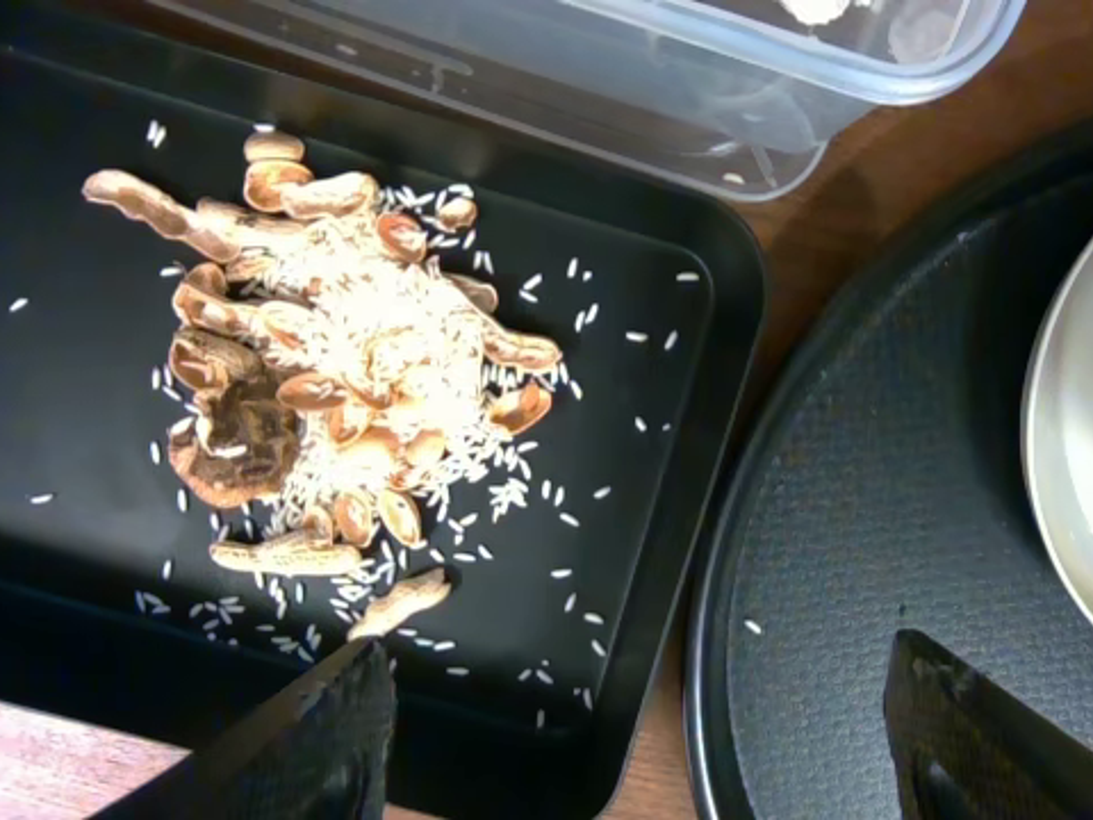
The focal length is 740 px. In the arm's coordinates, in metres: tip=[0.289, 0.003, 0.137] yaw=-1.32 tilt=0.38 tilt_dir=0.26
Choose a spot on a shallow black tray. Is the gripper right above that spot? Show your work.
Shallow black tray: at (668, 433)
Where the gripper would land: (644, 481)
Offset right in the picture ≈ 0.007 m
Offset up in the picture ≈ 0.016 m
Picture right, in the arm's axes = (cos(yaw), sin(yaw)) = (cos(-1.32), sin(-1.32)) = (0.248, -0.969)
Picture up, in the arm's axes = (-sin(yaw), cos(yaw)) = (0.969, 0.248)
Move = offset right × picture right + offset up × picture up = 0.007 × (0.248, -0.969) + 0.016 × (0.969, 0.248) = (0.017, -0.003) m
Target = tip + move = (0.289, 0.003) + (0.017, -0.003) = (0.306, 0.000) m
Distance to move = √(0.017² + (-0.003)²) = 0.017 m
Lined up (within 0.02 m)? 0.017 < 0.02, so yes
